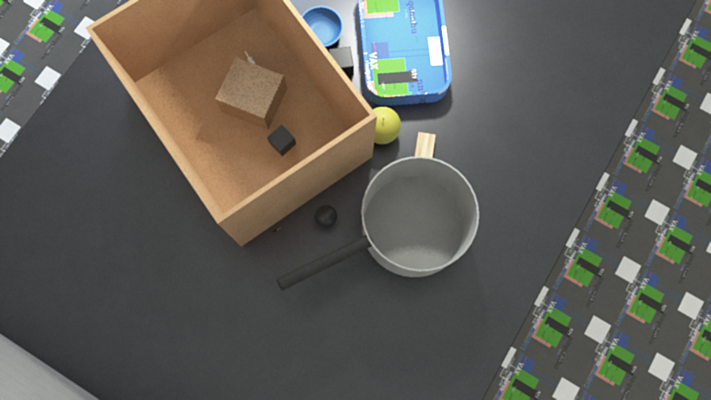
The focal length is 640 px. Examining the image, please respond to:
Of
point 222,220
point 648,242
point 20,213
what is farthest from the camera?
point 648,242

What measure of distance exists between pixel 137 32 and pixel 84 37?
39.90 inches

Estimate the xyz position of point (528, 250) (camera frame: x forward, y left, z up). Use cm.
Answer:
(118.9, -32.3, -9.4)

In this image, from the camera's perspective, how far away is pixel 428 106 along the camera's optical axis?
49.30 inches

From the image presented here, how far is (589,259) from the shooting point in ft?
6.09

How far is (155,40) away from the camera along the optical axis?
46.39 inches

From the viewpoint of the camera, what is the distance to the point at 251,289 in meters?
1.17

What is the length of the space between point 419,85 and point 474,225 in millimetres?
322

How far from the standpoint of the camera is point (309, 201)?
1.21 metres

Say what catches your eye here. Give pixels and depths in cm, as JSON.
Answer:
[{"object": "box", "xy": [251, 93], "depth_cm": 118.1}, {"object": "bowl", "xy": [324, 24], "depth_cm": 128.6}, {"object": "block", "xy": [424, 144], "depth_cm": 121.5}]

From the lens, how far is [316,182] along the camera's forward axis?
1126 mm

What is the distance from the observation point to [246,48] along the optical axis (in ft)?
4.18

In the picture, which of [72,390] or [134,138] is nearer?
[72,390]

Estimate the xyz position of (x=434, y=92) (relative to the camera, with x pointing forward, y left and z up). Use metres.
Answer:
(1.210, -0.150, 0.204)

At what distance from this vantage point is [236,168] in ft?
3.99

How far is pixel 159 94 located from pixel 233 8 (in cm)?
22.3

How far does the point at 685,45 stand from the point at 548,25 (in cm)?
98.0

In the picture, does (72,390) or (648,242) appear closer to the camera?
(72,390)
